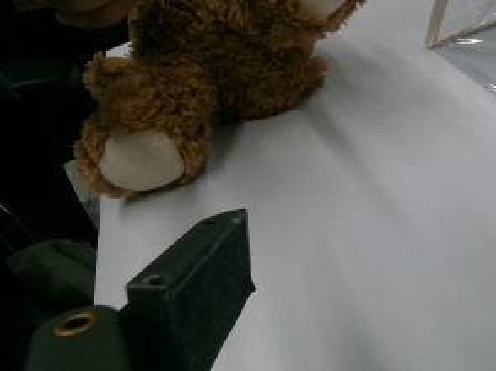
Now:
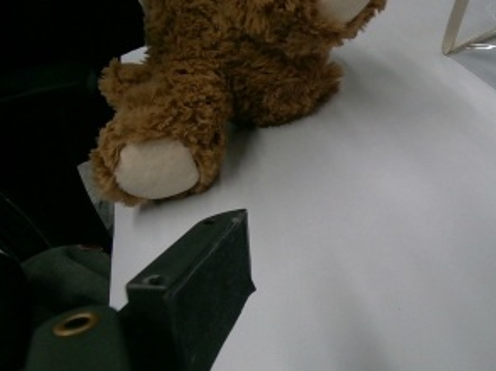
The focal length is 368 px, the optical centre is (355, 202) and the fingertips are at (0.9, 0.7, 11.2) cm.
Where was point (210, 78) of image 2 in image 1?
[194, 70]
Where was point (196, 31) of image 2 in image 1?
[180, 24]
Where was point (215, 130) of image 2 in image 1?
[199, 122]
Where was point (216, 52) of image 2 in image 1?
[201, 45]
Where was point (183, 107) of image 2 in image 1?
[167, 98]
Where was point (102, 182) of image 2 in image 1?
[86, 174]
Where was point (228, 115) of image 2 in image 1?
[213, 108]
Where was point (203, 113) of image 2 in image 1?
[187, 105]
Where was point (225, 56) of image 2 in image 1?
[209, 49]
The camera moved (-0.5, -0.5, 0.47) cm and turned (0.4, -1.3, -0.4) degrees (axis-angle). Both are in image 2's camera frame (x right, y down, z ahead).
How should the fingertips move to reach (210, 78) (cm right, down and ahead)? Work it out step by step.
Match in image 1: (194, 70)
Lens distortion: small
With the camera's turn undone = (194, 70) rotated by (-0.4, 1.3, 0.4) degrees = (205, 73)
Shift in x = 205 - 210 = -5 px, too small to triangulate
Depth ~ 24.7 cm
Right of the camera = (x - centre x) * depth / focal length = (210 - 355) * 24.7 / 368 = -9.7 cm
Down from the camera = (y - centre y) * depth / focal length = (78 - 202) * 24.7 / 368 = -8.3 cm
Offset = (right, down, depth) - fingertips = (-9.7, -8.3, 24.7) - (0.9, 0.7, 11.2) = (-10.6, -9.0, 13.5) cm
Between the fingers? no
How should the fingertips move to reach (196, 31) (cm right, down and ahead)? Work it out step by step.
Match in image 1: (180, 24)
Lens distortion: small
With the camera's turn undone = (180, 24) rotated by (-0.4, 1.3, 0.4) degrees = (192, 28)
Shift in x = 192 - 196 = -4 px, too small to triangulate
Depth ~ 24.4 cm
Right of the camera ~ -10.6 cm
Down from the camera ~ -11.5 cm
Offset = (right, down, depth) - fingertips = (-10.6, -11.5, 24.4) - (0.9, 0.7, 11.2) = (-11.5, -12.2, 13.2) cm
Between the fingers? no
